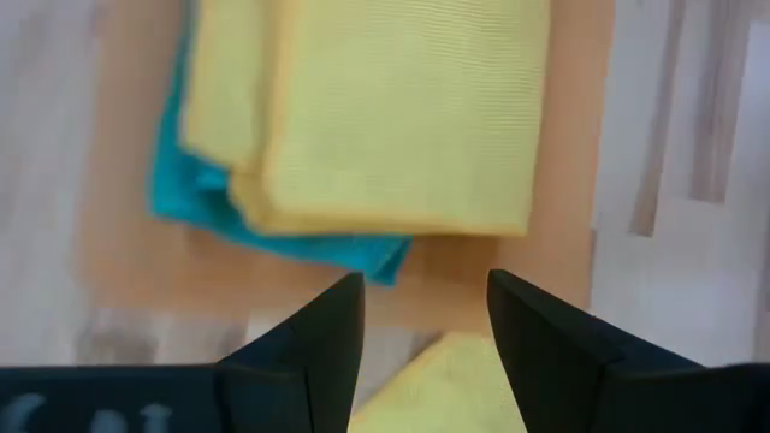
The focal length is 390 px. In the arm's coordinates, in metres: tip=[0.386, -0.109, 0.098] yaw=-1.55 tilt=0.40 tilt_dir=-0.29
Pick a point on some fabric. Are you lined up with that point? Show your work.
Fabric: at (400, 154)
Spot straight below the gripper: (388, 264)
Offset right in the picture ≈ 0.003 m
Offset up in the picture ≈ 0.051 m
Picture right, in the arm's axes = (cos(yaw), sin(yaw)) = (cos(-1.55), sin(-1.55)) = (0.021, -1.000)
Picture up, in the arm's axes = (-sin(yaw), cos(yaw)) = (1.000, 0.021)
Move = offset right × picture right + offset up × picture up = 0.003 × (0.021, -1.000) + 0.051 × (1.000, 0.021) = (0.051, -0.002) m
Goal = tip + move = (0.386, -0.109) + (0.051, -0.002) = (0.437, -0.111) m
Distance to move = √(0.051² + (-0.002)²) = 0.051 m
Lined up (within 0.02 m)? 0.051 ≥ 0.02, so no
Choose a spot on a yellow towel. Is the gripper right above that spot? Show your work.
Yellow towel: at (448, 396)
Spot straight below the gripper: (388, 264)
Offset right in the picture ≈ 0.035 m
Offset up in the picture ≈ -0.075 m
Picture right, in the arm's axes = (cos(yaw), sin(yaw)) = (cos(-1.55), sin(-1.55)) = (0.021, -1.000)
Picture up, in the arm's axes = (-sin(yaw), cos(yaw)) = (1.000, 0.021)
Move = offset right × picture right + offset up × picture up = 0.035 × (0.021, -1.000) + (-0.075) × (1.000, 0.021) = (-0.074, -0.037) m
Goal = tip + move = (0.386, -0.109) + (-0.074, -0.037) = (0.312, -0.146) m
Distance to move = √((-0.074)² + (-0.037)²) = 0.083 m
Lined up (within 0.02 m)? 0.083 ≥ 0.02, so no
